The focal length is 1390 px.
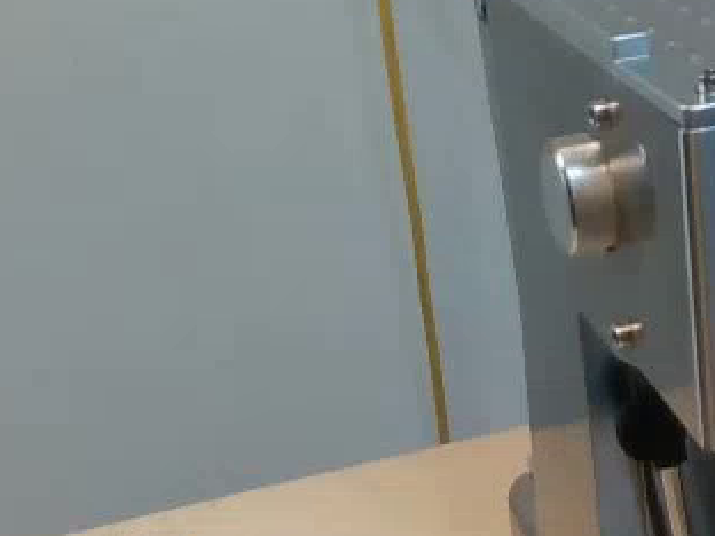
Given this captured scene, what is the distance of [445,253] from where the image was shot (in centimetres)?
146.7

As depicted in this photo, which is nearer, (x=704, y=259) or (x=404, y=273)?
(x=704, y=259)

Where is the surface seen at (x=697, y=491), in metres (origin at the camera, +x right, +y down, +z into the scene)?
(0.126, 0.083, 0.505)

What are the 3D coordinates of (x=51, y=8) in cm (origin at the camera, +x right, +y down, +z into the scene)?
(-27.4, -23.5, 131.4)

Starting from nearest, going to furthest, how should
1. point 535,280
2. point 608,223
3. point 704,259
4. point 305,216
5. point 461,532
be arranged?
1. point 704,259
2. point 608,223
3. point 535,280
4. point 461,532
5. point 305,216

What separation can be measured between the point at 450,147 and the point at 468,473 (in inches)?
26.49

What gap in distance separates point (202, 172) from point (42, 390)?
271 millimetres

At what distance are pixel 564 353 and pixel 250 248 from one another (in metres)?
0.93

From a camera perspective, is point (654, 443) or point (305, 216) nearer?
point (654, 443)

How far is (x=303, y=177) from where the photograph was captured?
4.634ft

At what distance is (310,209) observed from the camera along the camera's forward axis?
56.11 inches

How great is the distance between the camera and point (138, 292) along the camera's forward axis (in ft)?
4.65

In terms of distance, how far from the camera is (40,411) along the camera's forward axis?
1433 millimetres

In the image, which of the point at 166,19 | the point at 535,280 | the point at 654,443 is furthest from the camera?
the point at 166,19

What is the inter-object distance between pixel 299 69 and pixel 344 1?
80 millimetres

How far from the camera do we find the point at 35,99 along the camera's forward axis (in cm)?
133.6

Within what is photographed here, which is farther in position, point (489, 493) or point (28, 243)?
point (28, 243)

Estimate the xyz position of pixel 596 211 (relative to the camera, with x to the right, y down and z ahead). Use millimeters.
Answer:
(72, -17, 412)

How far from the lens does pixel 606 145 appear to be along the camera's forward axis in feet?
1.34

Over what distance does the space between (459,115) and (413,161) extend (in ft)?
0.22

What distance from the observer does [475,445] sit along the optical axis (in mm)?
834

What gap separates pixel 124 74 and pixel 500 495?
711mm

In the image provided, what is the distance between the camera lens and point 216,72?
4.473 feet
